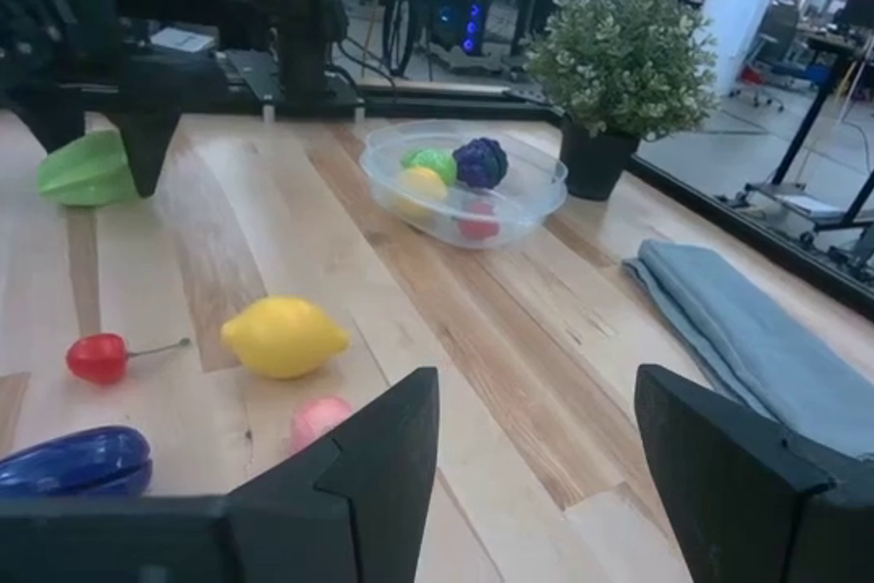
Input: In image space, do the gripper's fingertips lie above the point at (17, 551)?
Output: Yes.
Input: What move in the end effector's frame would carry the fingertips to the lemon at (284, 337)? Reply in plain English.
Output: Using the gripper's own axes, the move from the fingertips to the lemon at (284, 337) is 114 mm to the left, 57 mm down and 143 mm forward.
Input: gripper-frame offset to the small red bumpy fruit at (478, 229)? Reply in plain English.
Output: It's 21 mm to the left, 44 mm down and 319 mm forward.
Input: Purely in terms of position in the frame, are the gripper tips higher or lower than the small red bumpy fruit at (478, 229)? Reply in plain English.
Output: In the frame, the gripper tips appear lower than the small red bumpy fruit at (478, 229).
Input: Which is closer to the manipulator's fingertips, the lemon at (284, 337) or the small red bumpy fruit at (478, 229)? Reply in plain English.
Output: The lemon.
